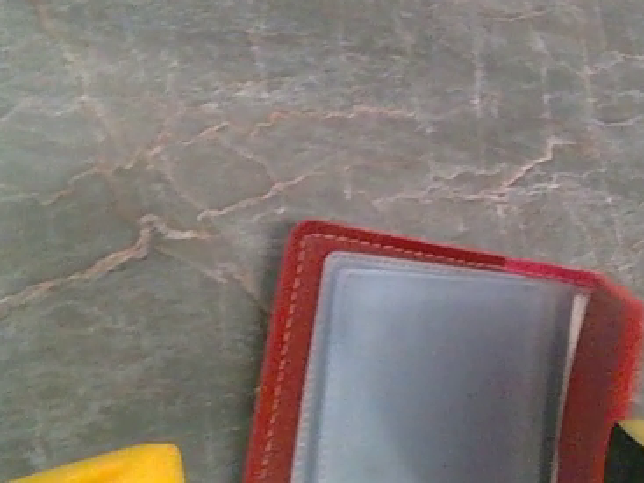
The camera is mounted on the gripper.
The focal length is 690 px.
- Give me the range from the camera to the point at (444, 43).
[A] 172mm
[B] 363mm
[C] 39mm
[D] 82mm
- A
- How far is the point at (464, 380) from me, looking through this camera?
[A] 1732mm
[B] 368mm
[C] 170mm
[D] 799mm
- C
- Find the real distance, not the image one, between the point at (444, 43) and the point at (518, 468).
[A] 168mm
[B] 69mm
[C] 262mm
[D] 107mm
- D
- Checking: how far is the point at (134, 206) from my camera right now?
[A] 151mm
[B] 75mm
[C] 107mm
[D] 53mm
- A
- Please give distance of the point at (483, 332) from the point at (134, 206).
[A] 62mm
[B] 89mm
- B
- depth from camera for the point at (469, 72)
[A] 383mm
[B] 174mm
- B
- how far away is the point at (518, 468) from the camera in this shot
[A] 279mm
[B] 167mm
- B
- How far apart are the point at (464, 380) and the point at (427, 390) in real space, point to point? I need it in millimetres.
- 10mm
